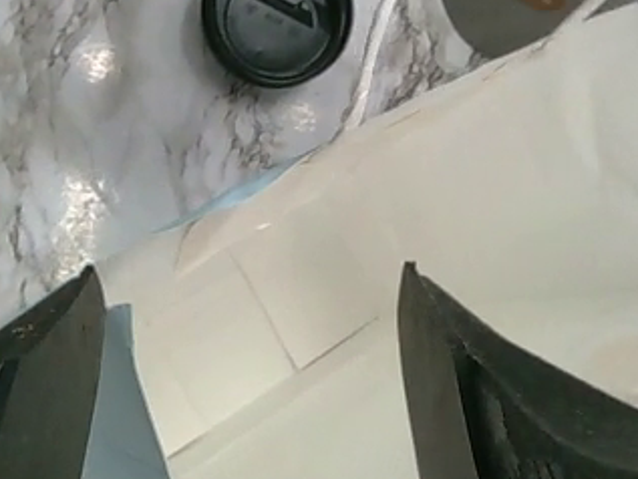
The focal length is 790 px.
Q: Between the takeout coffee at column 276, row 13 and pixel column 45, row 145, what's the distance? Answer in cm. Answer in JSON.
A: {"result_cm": 16.2}
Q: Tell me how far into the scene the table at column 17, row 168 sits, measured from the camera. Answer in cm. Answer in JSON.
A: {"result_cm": 42.7}
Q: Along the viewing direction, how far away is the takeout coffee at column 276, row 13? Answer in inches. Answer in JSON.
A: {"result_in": 19.0}
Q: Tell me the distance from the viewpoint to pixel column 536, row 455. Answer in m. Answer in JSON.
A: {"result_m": 0.073}
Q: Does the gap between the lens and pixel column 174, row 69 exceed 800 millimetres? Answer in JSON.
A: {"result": false}
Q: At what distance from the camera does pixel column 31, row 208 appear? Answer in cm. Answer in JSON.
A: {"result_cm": 42.8}
